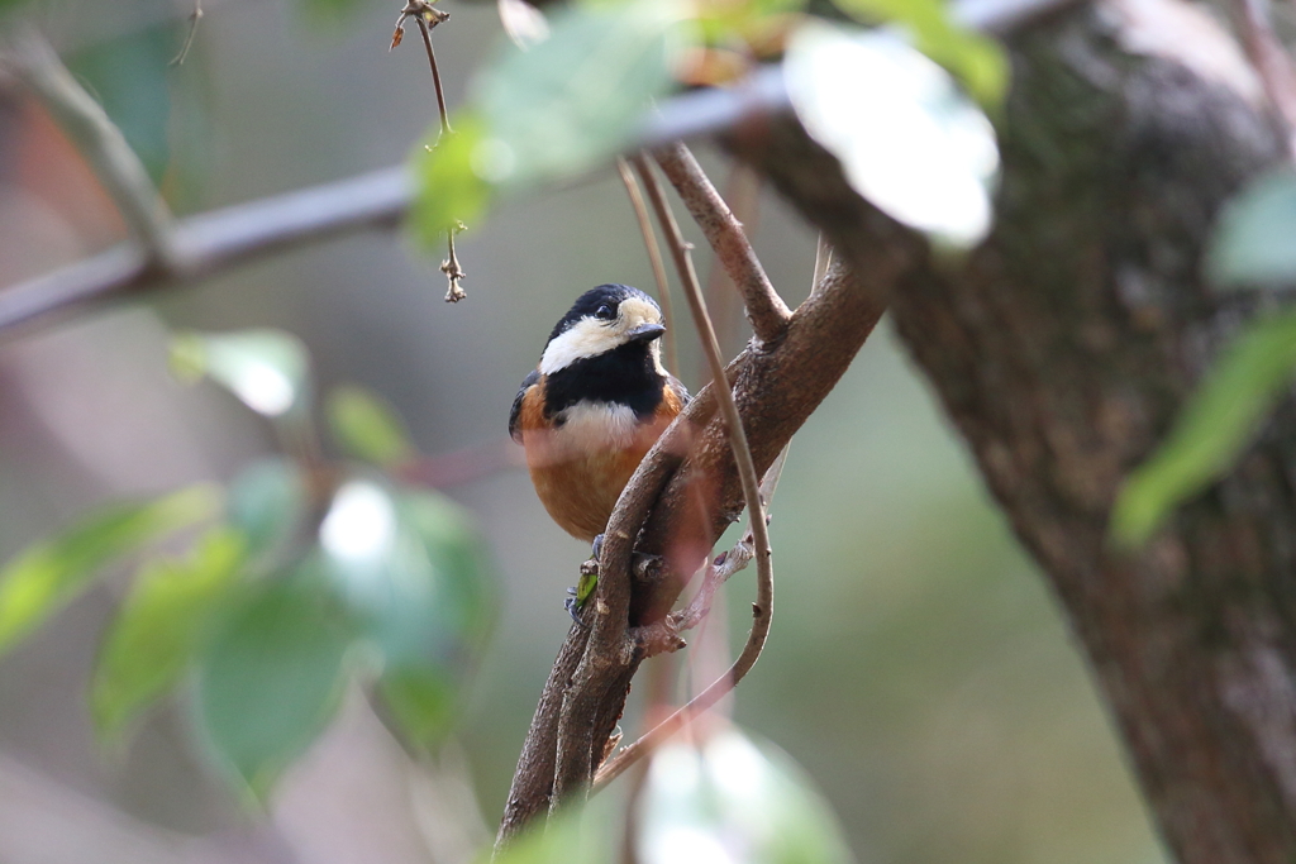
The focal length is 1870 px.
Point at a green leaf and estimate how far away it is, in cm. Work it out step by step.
Pixel: (411, 596)
Endpoints: (382, 487), (442, 734)
Size in the image = sqrt((442 - 382)^2 + (734 - 487)^2) = 254 px
True size ≈ 6.7 cm
Depth = focal length * true size / size in the image = 1870 * 6.7 / 254 = 49.3 cm
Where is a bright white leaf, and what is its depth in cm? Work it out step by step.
Pixel: (896, 128)
Endpoints: (800, 30), (989, 229)
Size in the image = sqrt((989 - 800)^2 + (229 - 30)^2) = 274 px
True size ≈ 5.8 cm
Depth = focal length * true size / size in the image = 1870 * 5.8 / 274 = 39.6 cm
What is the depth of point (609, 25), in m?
0.39
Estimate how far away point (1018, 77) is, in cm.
53.4
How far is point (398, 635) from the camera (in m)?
0.48
